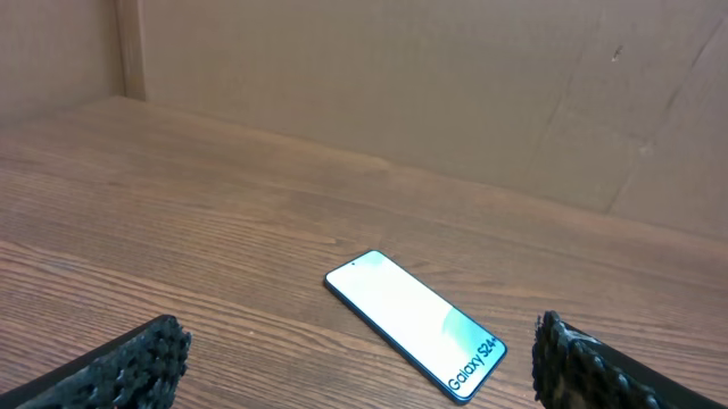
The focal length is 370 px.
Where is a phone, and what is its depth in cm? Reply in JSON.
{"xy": [451, 348], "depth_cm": 29.7}
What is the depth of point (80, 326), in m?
0.265
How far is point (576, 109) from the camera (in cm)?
54.0
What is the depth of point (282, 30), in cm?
55.9
